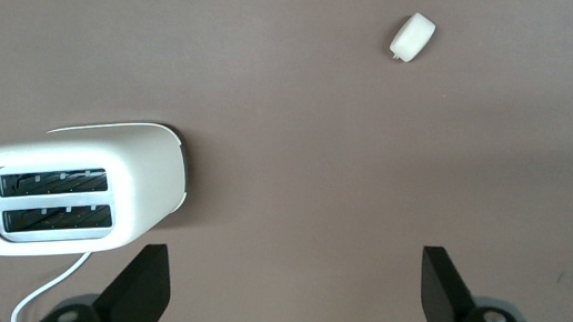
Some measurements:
If something struck the bun on its right as seen in the photo, would the bun move toward the middle or the edge of the frame?
(A) the middle
(B) the edge
(A)

If a cover slid in from the right edge of the image, would the bun be hidden after or before the cream two-slot toaster?
(A) before
(B) after
(A)

Poking the cream two-slot toaster so it moves toward the image's vertical centre line: right or left side?
(A) right
(B) left
(B)

